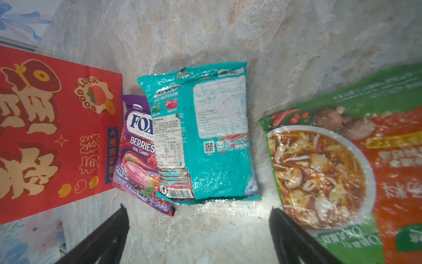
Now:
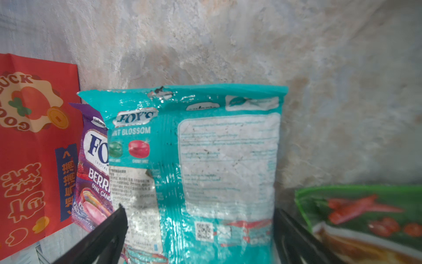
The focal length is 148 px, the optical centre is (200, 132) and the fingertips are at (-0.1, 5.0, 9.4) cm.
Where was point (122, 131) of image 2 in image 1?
[161, 97]
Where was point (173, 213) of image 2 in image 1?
[191, 139]
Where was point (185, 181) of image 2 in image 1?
[198, 116]
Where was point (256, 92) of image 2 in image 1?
[232, 64]
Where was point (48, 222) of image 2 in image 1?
[97, 181]
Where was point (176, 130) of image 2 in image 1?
[192, 90]
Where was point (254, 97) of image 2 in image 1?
[232, 69]
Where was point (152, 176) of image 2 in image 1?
[179, 117]
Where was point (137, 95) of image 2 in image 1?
[170, 76]
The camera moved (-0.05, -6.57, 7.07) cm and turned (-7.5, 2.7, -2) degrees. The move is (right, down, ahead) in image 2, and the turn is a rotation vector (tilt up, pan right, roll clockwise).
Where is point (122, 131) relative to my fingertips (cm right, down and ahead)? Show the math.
Same point in image 1: (161, 97)
Lens distortion: small
Without the rotation = (161, 97) rotated by (7.5, -2.7, 2) degrees = (153, 74)
Parallax in y = 74 - 131 = -57 px
Pixels from centre = 74 - 132 = -58 px
Depth = (focal length × move down - pixels from centre × move ahead) / parallax = (148 × (-6.57) - (-58) × 7.07) / (-57) = (-972.36 - (-410.06)) / (-57) = -562.3 / (-57) = 9.9 cm
Right of the camera = (x - centre x) × depth / focal length = (122 - 200) × 9.9 / 148 = -5.2 cm
Down from the camera = (y - centre y) × depth / focal length = (131 - 132) × 9.9 / 148 = -0.1 cm
Offset = (right, down, depth) - fingertips = (-5.2, -0.1, 9.9) - (-0.1, 5.0, 9.4) = (-5.1, -5.1, 0.5) cm
Would the fingertips close on that exact spot? no
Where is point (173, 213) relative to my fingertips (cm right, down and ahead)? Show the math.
Same point in image 1: (191, 139)
Lens distortion: small
Without the rotation = (191, 139) rotated by (7.5, -2.7, 2) degrees = (184, 119)
Parallax in y = 119 - 213 = -94 px
Pixels from centre = 119 - 132 = -13 px
Depth = (focal length × move down - pixels from centre × move ahead) / parallax = (148 × (-6.57) - (-13) × 7.07) / (-94) = (-972.36 - (-91.91)) / (-94) = -880.45 / (-94) = 9.4 cm
Right of the camera ≈ -1.7 cm
Down from the camera ≈ 4.8 cm
Offset = (right, down, depth) - fingertips = (-1.7, 4.8, 9.4) - (-0.1, 5.0, 9.4) = (-1.6, -0.2, 0.0) cm
Would the fingertips close on that exact spot? yes
